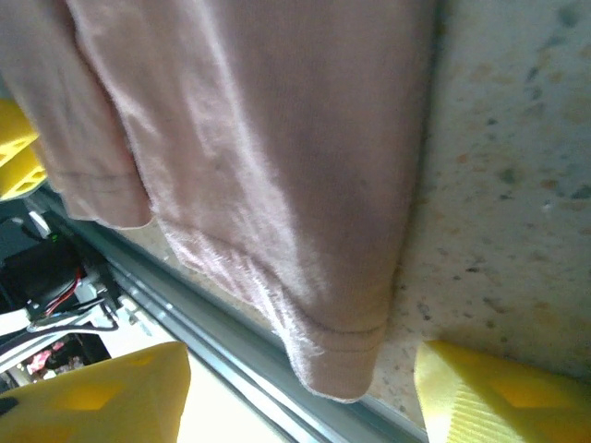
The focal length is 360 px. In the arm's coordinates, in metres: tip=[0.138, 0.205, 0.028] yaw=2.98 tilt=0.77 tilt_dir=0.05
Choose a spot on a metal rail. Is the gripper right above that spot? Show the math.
Metal rail: at (217, 355)
Spot straight below the gripper: (317, 345)
Gap right in the picture ≈ -0.095 m
Gap up in the picture ≈ -0.112 m
Picture right, in the arm's axes = (cos(yaw), sin(yaw)) = (cos(2.98), sin(2.98)) = (-0.987, 0.161)
Picture up, in the arm's axes = (-sin(yaw), cos(yaw)) = (-0.161, -0.987)
Move = gap right * picture right + gap up * picture up = -0.095 * (-0.987, 0.161) + (-0.112) * (-0.161, -0.987) = (0.112, 0.095) m
Goal = tip + move = (0.138, 0.205) + (0.112, 0.095) = (0.250, 0.300) m
Length of the move = sqrt(0.112^2 + 0.095^2) = 0.147 m
Lined up (within 0.02 m)? 0.147 >= 0.02, so no
